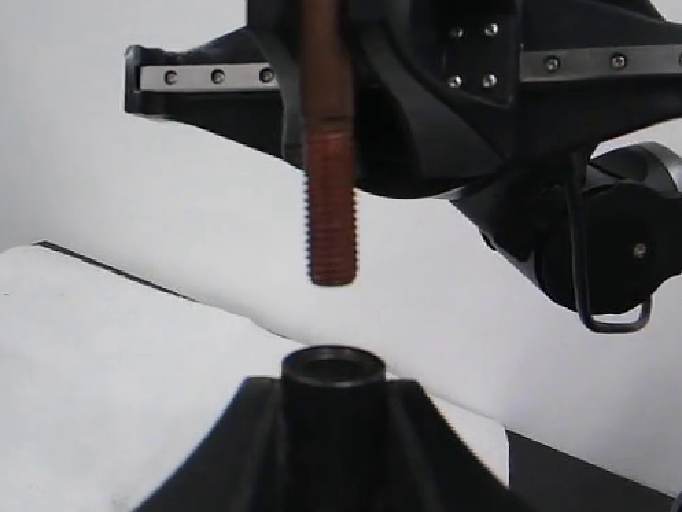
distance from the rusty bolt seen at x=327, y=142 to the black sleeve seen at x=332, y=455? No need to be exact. roughly 2in
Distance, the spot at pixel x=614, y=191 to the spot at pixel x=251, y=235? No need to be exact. Looks like 21in.
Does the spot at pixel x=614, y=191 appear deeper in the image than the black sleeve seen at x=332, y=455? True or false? true
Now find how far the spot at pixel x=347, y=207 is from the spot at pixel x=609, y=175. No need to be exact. Looks like 8in.
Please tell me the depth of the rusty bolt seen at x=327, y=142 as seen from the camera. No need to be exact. Roughly 5in from the viewpoint.
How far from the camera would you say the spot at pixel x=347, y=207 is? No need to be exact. Around 5in.
